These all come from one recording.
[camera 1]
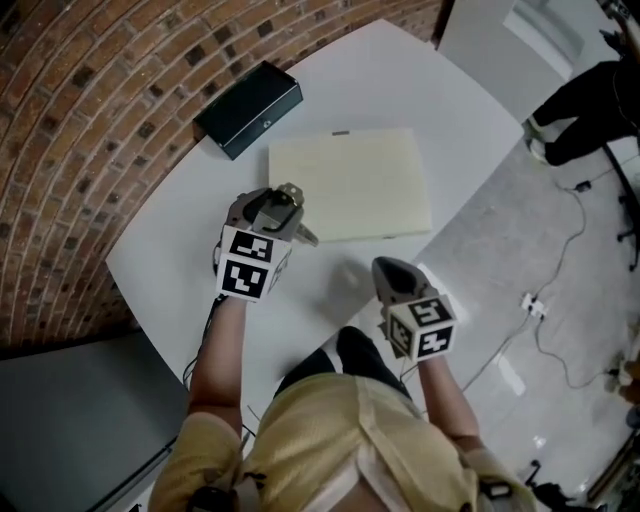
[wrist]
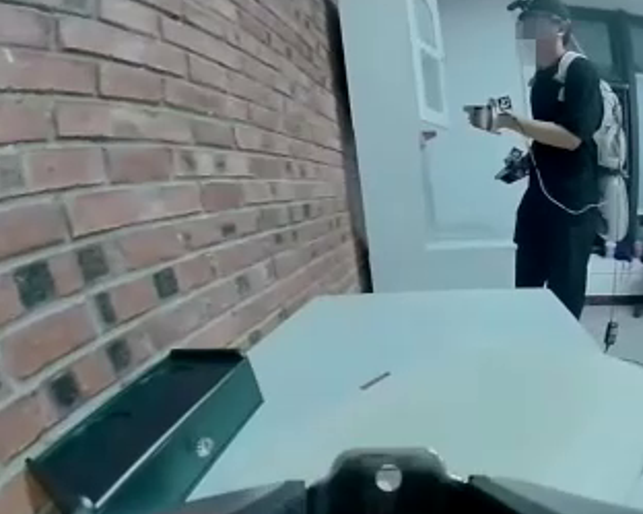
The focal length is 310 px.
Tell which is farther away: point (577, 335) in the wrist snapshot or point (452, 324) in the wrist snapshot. Point (452, 324) in the wrist snapshot
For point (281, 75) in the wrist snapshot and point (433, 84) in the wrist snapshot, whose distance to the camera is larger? Point (433, 84) in the wrist snapshot
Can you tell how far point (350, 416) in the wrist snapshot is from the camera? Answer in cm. 23.4 centimeters
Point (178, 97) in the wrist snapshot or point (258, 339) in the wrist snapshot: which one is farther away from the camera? Point (258, 339) in the wrist snapshot
